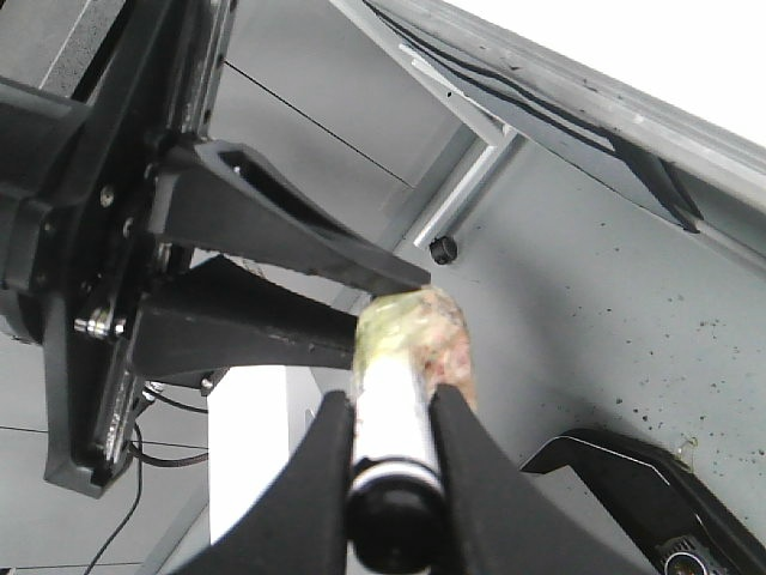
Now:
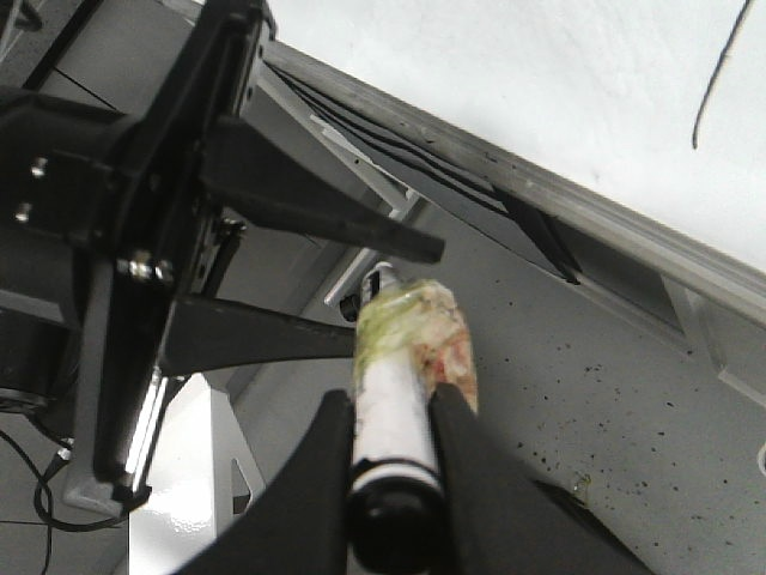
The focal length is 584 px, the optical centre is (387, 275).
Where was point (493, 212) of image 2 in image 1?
[598, 150]
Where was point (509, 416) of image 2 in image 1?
[608, 370]
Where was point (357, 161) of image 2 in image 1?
[449, 93]
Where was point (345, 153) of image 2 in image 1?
[436, 86]
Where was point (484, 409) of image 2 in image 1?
[580, 361]
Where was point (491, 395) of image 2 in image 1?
[589, 347]
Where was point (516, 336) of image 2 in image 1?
[620, 284]
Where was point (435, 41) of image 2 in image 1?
out of view
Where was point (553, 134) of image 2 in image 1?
[675, 52]
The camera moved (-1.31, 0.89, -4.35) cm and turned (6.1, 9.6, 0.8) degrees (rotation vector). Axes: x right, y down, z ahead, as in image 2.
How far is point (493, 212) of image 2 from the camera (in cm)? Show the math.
Same point in image 1: (598, 150)
Lens distortion: small
With the camera's turn undone = (598, 150) rotated by (-6.1, -9.6, -0.8) degrees = (489, 216)
Shift in x = 489 - 493 = -4 px, too small to triangulate
Estimated depth: about 58.0 cm
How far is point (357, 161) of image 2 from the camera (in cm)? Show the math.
Same point in image 1: (449, 93)
Lens distortion: small
With the camera's turn undone = (449, 93) rotated by (-6.1, -9.6, -0.8) degrees = (348, 160)
Shift in x = 348 - 357 = -9 px, too small to triangulate
Estimated depth: about 119.7 cm
